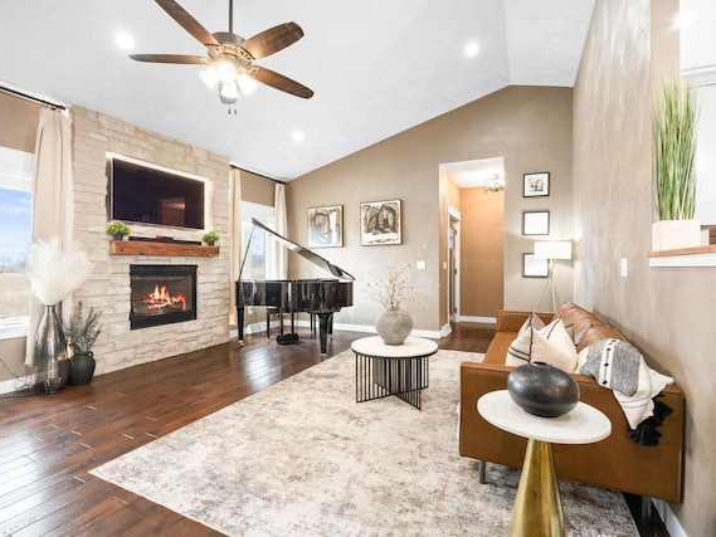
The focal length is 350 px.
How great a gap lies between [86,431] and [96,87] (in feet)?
10.5

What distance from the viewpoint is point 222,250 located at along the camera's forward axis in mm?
5346

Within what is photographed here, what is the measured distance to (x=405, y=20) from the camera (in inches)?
139

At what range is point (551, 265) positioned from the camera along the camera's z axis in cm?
476

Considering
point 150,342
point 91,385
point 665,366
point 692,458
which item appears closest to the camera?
point 692,458

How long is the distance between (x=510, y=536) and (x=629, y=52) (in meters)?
2.74

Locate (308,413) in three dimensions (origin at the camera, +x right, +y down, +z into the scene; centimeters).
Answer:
(-39, 115, 278)

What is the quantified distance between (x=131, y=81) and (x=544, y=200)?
208 inches

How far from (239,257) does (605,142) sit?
5028mm

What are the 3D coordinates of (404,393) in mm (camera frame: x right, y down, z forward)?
(418, 1106, 3079)

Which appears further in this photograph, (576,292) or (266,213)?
(266,213)

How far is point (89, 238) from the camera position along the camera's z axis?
382 cm

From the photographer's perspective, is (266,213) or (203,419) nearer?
(203,419)

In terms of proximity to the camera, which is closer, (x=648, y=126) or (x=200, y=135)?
(x=648, y=126)

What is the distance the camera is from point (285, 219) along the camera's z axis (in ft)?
22.1

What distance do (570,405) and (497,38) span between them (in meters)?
4.35

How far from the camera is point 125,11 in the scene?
2815mm

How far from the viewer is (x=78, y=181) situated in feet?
12.3

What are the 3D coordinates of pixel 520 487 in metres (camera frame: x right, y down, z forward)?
(0.60, 0.81, 1.26)

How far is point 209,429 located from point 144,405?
867 millimetres

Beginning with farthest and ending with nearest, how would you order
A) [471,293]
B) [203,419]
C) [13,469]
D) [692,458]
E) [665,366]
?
[471,293]
[203,419]
[13,469]
[665,366]
[692,458]

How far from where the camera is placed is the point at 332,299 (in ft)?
14.4

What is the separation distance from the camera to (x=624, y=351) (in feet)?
4.93
